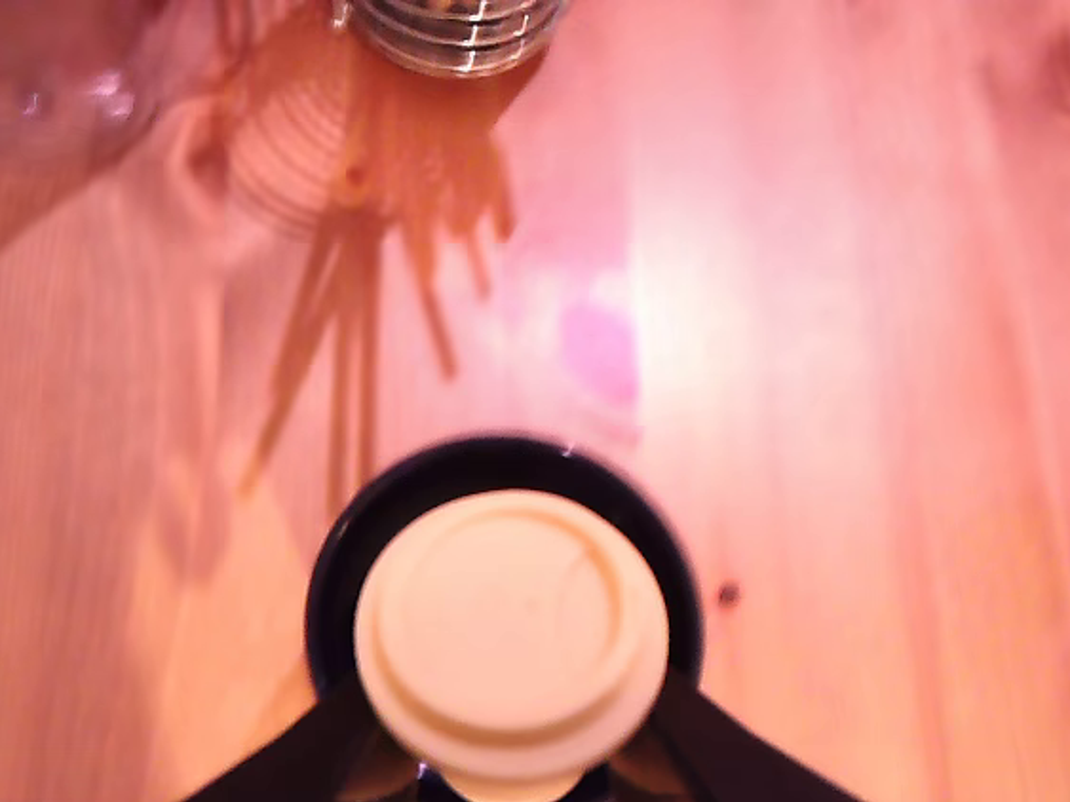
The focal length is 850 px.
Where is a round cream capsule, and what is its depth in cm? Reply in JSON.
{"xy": [512, 637], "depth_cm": 9.2}
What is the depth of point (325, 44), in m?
0.305
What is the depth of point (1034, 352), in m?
0.301
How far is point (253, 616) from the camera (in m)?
0.262
